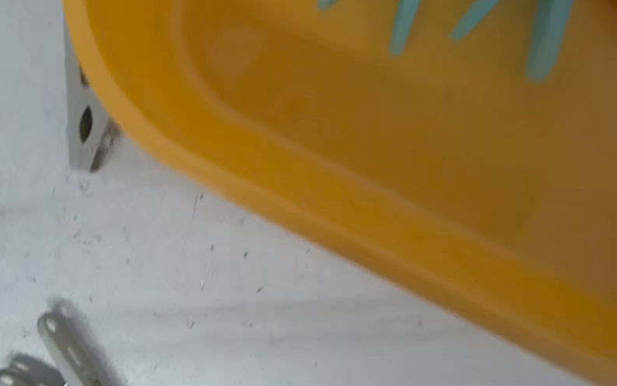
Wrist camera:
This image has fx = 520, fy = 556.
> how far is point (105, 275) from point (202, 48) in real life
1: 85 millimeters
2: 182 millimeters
1
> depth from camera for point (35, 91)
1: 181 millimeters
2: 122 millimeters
1
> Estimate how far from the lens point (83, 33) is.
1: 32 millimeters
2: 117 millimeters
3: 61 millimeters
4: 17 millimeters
2
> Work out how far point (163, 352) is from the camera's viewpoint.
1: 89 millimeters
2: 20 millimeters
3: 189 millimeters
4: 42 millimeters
3
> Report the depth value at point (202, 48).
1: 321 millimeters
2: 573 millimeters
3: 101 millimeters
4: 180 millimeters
4
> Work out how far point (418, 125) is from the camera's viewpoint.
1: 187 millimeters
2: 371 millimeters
1
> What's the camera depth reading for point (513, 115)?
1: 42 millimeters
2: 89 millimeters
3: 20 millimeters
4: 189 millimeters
4
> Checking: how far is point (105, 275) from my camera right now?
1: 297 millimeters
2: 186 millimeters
2
